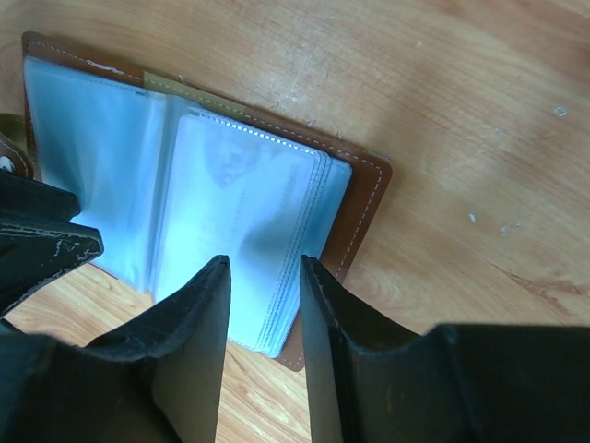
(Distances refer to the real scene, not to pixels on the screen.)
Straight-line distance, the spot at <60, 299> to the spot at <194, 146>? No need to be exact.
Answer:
142 mm.
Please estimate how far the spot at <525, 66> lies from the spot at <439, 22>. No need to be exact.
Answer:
28 mm.
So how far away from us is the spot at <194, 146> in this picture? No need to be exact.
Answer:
147 mm.
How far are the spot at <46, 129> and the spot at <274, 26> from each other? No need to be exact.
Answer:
108 mm.
